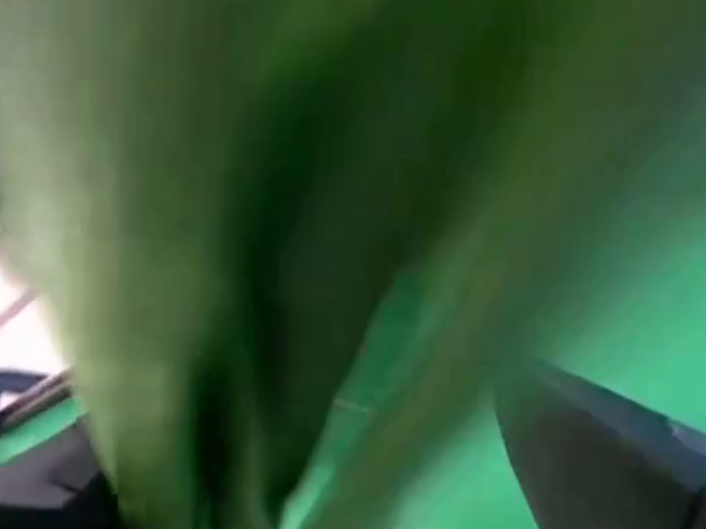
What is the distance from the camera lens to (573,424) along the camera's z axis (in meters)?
0.085

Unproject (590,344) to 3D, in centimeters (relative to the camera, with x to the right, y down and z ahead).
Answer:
(11.5, 3.9, 28.3)

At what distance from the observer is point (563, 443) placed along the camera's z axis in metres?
0.088

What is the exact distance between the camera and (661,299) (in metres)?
0.272

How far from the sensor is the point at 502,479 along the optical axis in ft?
0.952

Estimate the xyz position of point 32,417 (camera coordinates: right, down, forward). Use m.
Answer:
(-0.356, 0.170, 0.591)

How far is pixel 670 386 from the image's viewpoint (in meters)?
0.261

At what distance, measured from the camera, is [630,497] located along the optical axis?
0.073m

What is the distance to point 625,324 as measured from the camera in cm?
27.7

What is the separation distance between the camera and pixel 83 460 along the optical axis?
0.201 ft

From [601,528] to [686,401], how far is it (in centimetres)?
21.0

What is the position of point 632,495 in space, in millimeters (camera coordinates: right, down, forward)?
(35, 29, 73)

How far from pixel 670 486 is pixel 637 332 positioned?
229 mm

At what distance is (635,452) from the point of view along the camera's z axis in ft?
0.235
